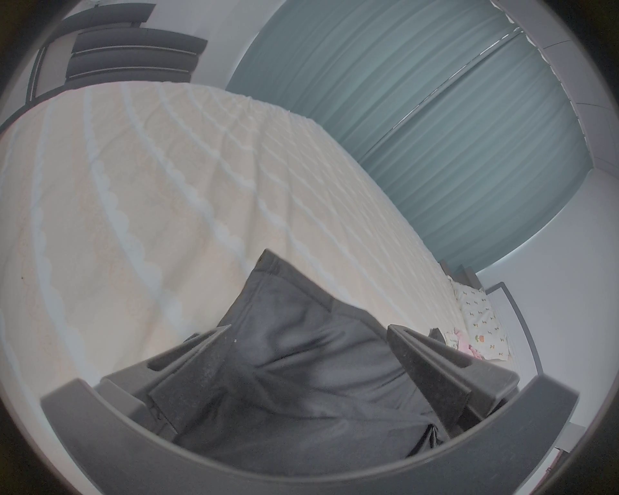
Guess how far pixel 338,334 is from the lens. 17.2 centimetres.
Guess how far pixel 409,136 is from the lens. 104.2 centimetres.
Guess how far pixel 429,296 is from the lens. 51.1 centimetres.
